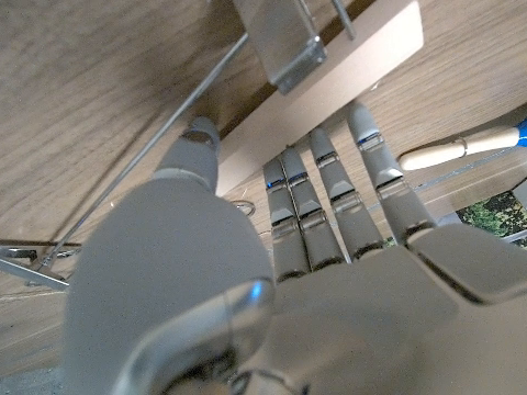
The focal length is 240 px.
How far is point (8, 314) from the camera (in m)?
0.290
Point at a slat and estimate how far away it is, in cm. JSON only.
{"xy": [326, 93], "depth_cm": 12.0}
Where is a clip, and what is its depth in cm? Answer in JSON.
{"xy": [286, 46], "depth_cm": 7.2}
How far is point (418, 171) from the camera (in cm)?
29.8
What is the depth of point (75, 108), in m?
0.111
